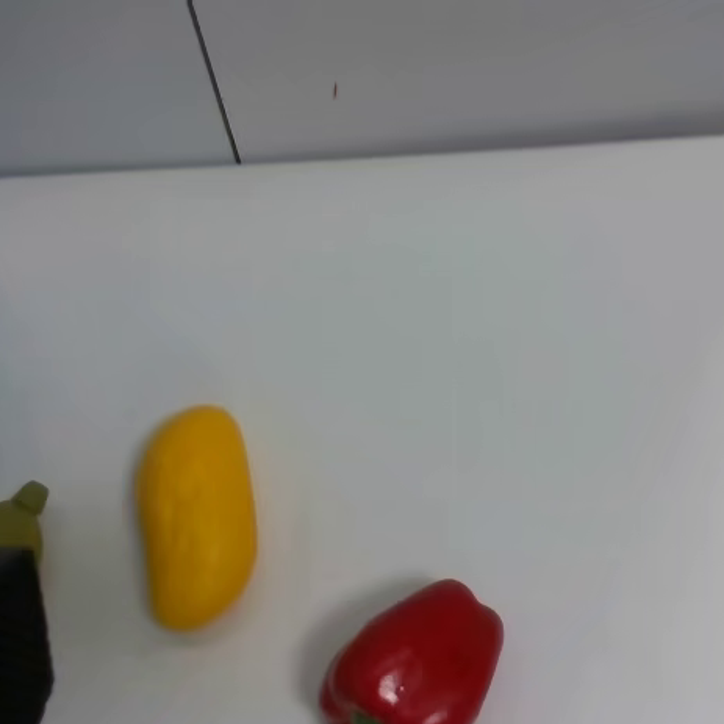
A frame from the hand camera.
Someone named the side of the pepper at (407, 687) that the green fruit at (3, 524) is on and got it wrong. Which side did they name, left or right?
Answer:
right
If the photo is trimmed a little at a time from the top, which of the green fruit at (3, 524) or the pepper at (407, 687) gets cut off first?
Answer:
the green fruit
From the viewpoint of someone facing the lens, which side is the pepper at (407, 687) on when compared to the mango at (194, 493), right or left?
Answer:
left
Would the green fruit at (3, 524) appear on the left or right if this photo were shown mirrored?
Answer:
right
Turning the image 90 degrees clockwise, in which half would the mango land, top or bottom?
Answer:
top
